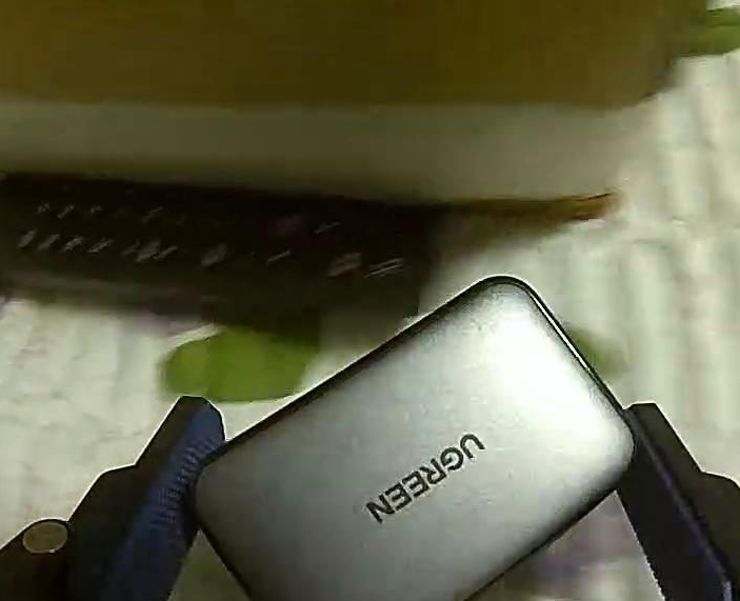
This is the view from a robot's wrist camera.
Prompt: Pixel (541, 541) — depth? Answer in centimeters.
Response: 8.7

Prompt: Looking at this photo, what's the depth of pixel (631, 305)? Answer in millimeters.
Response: 150

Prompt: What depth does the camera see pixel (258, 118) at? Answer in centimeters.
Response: 12.9

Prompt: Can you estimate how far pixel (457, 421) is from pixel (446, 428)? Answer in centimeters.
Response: 0.2

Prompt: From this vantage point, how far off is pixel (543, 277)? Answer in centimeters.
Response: 16.1

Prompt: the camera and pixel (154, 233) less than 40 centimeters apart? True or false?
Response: True

